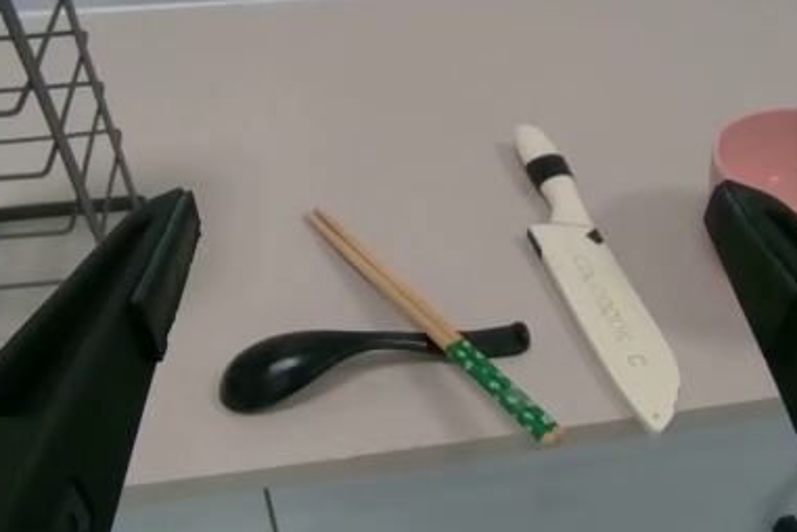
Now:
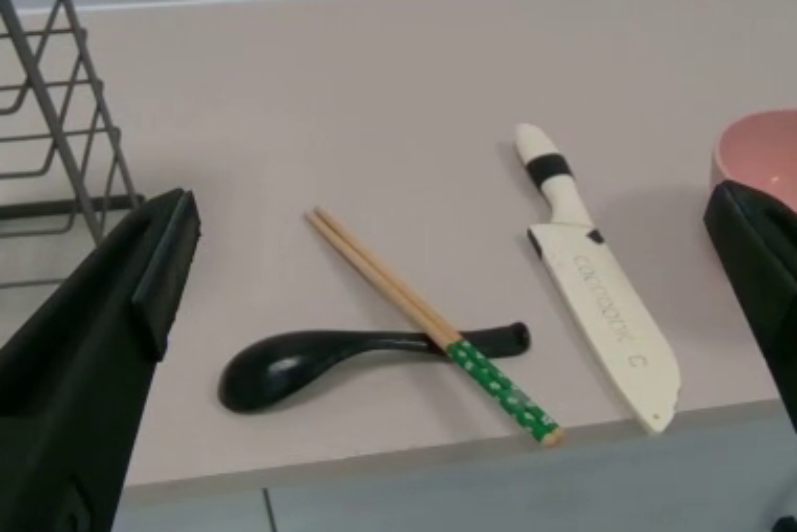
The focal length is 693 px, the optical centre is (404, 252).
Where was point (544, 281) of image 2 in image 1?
[544, 281]
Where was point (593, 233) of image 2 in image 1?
[592, 233]
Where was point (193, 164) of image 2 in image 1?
[192, 165]
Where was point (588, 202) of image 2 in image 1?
[588, 202]
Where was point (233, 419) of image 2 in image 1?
[234, 419]
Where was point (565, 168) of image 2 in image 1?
[565, 169]
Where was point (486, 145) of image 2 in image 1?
[485, 146]
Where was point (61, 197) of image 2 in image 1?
[63, 199]
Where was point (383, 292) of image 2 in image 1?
[384, 292]
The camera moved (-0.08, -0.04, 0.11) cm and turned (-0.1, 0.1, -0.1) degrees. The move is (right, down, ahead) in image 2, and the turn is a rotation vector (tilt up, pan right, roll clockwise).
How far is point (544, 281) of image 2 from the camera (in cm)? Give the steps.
In image 1: (544, 281)
Lens distortion: small
Corrected for the turn = (544, 281) rotated by (0.1, -0.1, 0.1) degrees = (543, 280)
Shift in x = 543 - 544 = -1 px, too small to triangulate
Depth ≈ 42.3 cm
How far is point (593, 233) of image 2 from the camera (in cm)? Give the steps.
In image 1: (592, 233)
Lens distortion: small
Corrected for the turn = (592, 233) rotated by (0.1, -0.1, 0.1) degrees = (591, 232)
Shift in x = 591 - 593 = -2 px, too small to triangulate
Depth ≈ 44.3 cm
